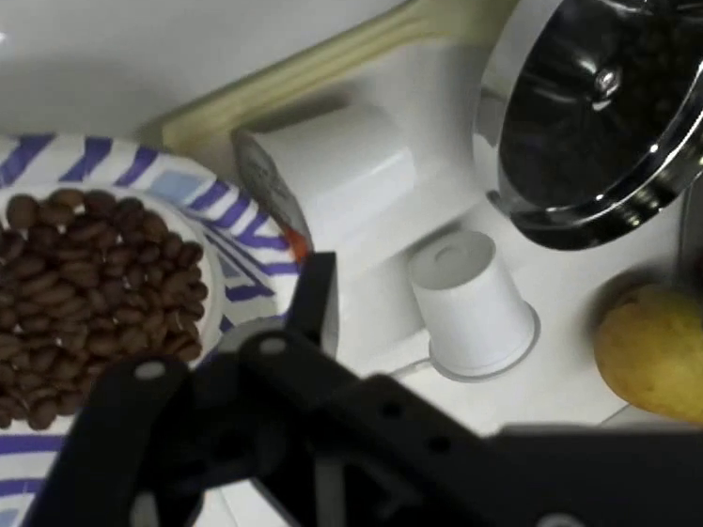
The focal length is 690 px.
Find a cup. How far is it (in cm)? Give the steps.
Position in the image: (480, 321)
Edge pixels: (435, 239), (501, 372)
Apparent span = √((501 - 435)² + (372 - 239)²) = 148 px
True span ≈ 6.1 cm
Distance = focal length · true span / apparent span = 690 · 6.1 / 148 = 28.4 cm
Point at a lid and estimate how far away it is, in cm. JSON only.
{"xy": [627, 55], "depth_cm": 26.4}
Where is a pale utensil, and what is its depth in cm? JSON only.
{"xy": [455, 11], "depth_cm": 23.8}
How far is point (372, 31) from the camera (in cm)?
22.8
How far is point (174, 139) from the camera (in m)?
0.212
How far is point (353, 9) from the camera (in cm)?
22.3
